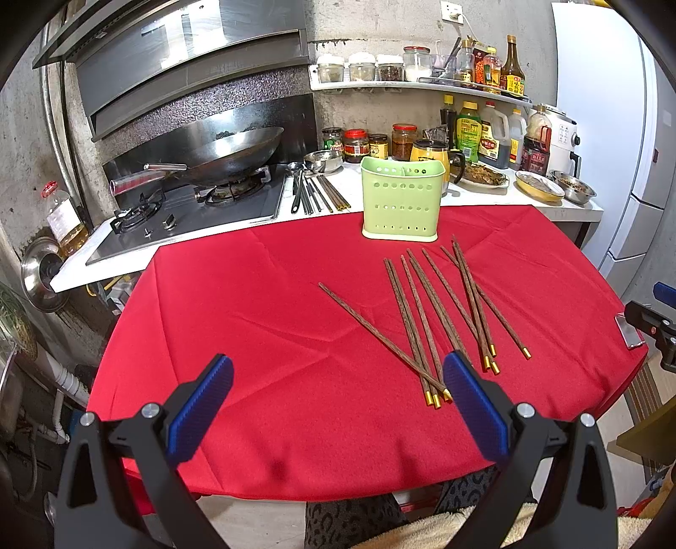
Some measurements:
In this image, the depth of point x=502, y=370 is roughly 0.261 meters.
Seen from the camera, point x=332, y=187 lies at a depth of 0.670 meters.
The estimated depth of point x=351, y=370 from the camera is 0.289 meters.
The estimated distance from point x=234, y=400 to point x=243, y=235 is 0.359 meters.
The distance between the lens and point x=373, y=201 is 0.422 meters.
The range from the camera to point x=434, y=191 is 0.385 meters.
Point x=234, y=400 has a depth from the camera of 0.267 meters.
